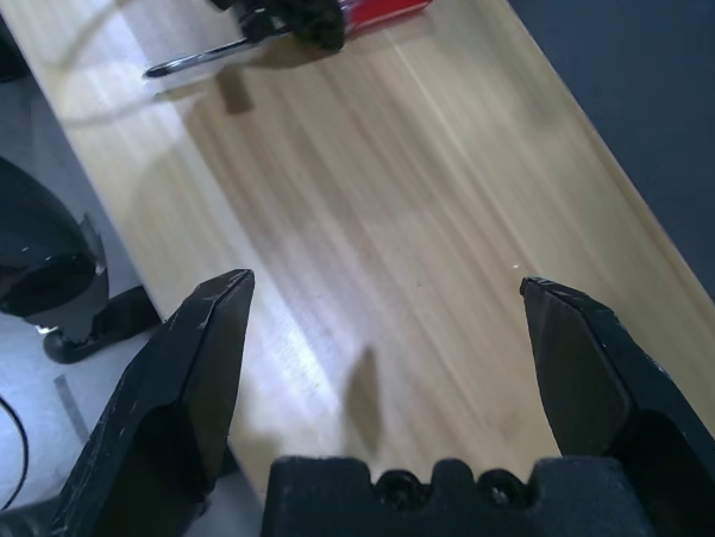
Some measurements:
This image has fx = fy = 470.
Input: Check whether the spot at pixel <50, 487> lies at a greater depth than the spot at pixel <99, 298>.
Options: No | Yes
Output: Yes
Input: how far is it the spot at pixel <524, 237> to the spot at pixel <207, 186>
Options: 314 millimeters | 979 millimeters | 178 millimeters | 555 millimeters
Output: 178 millimeters
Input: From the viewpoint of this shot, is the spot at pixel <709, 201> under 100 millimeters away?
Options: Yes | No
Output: No
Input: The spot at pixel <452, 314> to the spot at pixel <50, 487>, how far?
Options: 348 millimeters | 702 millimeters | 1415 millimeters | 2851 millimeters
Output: 702 millimeters
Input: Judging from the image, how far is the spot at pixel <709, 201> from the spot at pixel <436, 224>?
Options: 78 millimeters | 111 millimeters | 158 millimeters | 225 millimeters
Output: 158 millimeters
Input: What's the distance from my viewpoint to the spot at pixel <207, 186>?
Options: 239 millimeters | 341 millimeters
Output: 239 millimeters
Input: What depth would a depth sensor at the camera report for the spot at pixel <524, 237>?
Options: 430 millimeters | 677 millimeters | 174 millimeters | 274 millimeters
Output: 274 millimeters
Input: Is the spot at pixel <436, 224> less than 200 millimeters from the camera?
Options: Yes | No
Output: No
